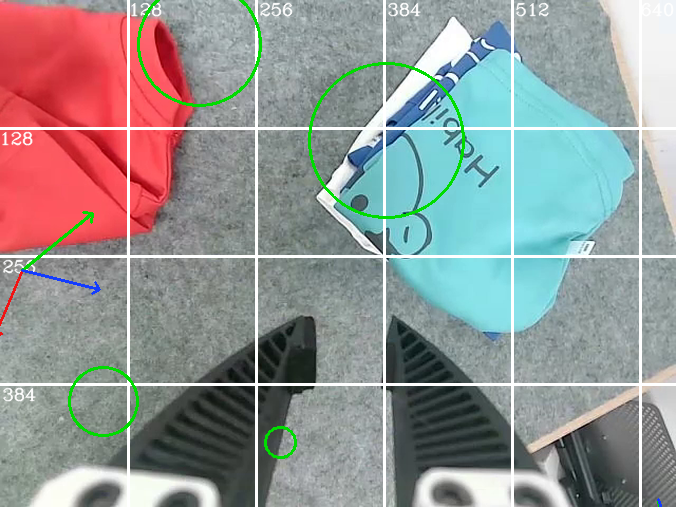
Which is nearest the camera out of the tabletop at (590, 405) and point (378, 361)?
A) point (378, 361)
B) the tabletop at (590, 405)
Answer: A
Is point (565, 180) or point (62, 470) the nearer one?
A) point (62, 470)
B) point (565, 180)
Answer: A
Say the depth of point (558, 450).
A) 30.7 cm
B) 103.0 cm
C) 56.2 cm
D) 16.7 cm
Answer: B
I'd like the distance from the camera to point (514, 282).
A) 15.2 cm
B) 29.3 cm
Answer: B
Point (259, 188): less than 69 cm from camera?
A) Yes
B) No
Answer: A
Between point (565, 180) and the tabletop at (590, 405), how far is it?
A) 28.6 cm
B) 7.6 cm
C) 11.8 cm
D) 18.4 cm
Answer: D
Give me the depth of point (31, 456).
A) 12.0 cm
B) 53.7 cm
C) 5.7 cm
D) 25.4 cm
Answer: D
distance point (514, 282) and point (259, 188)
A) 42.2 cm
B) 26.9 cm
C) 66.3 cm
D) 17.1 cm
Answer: D
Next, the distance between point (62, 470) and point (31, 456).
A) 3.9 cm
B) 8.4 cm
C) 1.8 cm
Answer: C
